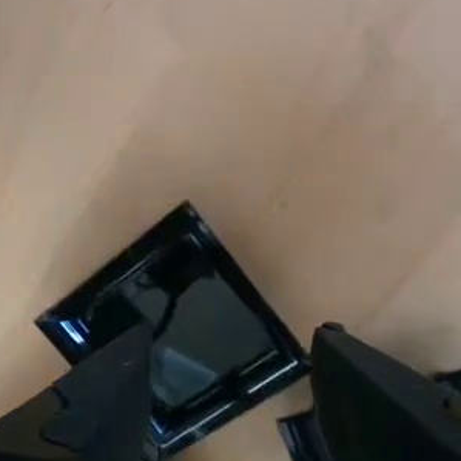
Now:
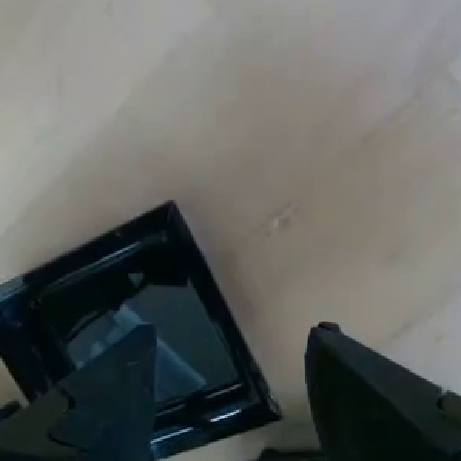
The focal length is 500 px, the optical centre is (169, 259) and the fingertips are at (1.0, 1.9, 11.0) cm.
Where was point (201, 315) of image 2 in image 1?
[233, 299]
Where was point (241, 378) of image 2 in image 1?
[275, 344]
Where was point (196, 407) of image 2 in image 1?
[234, 384]
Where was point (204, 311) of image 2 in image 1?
[234, 295]
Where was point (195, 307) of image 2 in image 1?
[226, 294]
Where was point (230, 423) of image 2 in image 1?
[270, 387]
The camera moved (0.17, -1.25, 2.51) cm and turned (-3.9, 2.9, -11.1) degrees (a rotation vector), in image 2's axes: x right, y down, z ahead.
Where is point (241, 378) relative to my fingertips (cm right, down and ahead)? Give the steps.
Same point in image 1: (275, 344)
Lens distortion: small
With the camera's turn undone = (275, 344) rotated by (3.9, -2.9, 11.1) degrees = (233, 325)
Parallax in y = 325 - 378 = -53 px
Pixels from centre = 325 - 259 = 66 px
Depth = (focal length * move down - pixels from centre * move ahead) / parallax = (500 * (-1.25) - 66 * 2.51) / (-53) = (-625 - 165.66) / (-53) = -790.66 / (-53) = 14.9 cm
Right of the camera = (x - centre x) * depth / focal length = (241 - 169) * 14.9 / 500 = 2.1 cm
Down from the camera = (y - centre y) * depth / focal length = (378 - 259) * 14.9 / 500 = 3.5 cm
From the fingertips = (right, down, depth) - fingertips = (2.1, 3.5, 14.9) - (1.0, 1.9, 11.0) = (1.1, 1.6, 3.9) cm
Between the fingers? no
